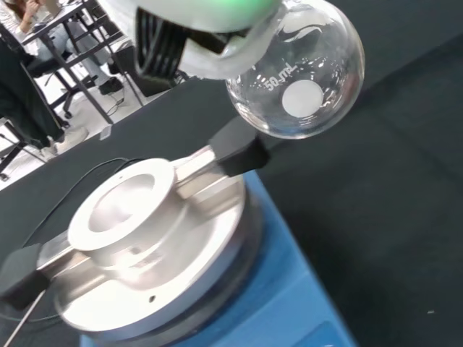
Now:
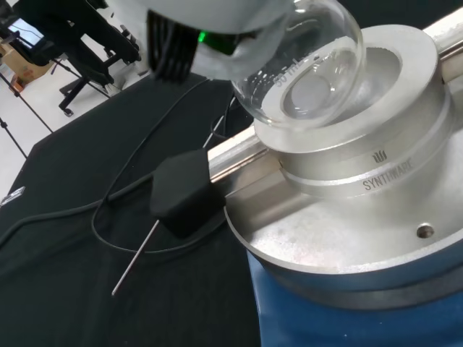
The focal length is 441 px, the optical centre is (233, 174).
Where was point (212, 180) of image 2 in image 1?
[38, 268]
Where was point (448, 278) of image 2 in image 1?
[175, 326]
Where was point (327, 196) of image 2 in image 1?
[113, 276]
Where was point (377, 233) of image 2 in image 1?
[131, 300]
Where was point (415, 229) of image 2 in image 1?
[148, 297]
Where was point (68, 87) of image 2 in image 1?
[4, 152]
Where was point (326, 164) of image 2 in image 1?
[105, 255]
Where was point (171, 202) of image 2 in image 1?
[9, 285]
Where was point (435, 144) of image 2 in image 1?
[174, 240]
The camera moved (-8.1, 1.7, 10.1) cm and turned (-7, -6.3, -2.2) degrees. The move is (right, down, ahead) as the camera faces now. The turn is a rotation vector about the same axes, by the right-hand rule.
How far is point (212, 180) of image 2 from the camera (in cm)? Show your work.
Same point in image 1: (38, 268)
Lens distortion: small
With the camera's turn undone = (38, 268) rotated by (7, 6.3, 2.2) degrees = (94, 204)
Disparity in x = 94 − 212 = -118 px
Pixels from centre = 94 − 233 = -139 px
Depth = (focal length × move right − pixels from centre × move ahead) ÷ disparity = (441 × (-8.1) − (-139) × 10.1) ÷ (-118) = (-3572.1 − (-1403.9)) ÷ (-118) = -2168.2 ÷ (-118) = 18.4 cm
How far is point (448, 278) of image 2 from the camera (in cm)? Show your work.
Same point in image 1: (175, 326)
Lens distortion: small
With the camera's turn undone = (175, 326) rotated by (7, 6.3, 2.2) degrees = (220, 266)
Disparity in x = 220 − 448 = -228 px
Pixels from centre = 220 − 233 = -13 px
Depth = (focal length × move right − pixels from centre × move ahead) ÷ disparity = (441 × (-8.1) − (-13) × 10.1) ÷ (-228) = (-3572.1 − (-131.3)) ÷ (-228) = -3440.8 ÷ (-228) = 15.1 cm
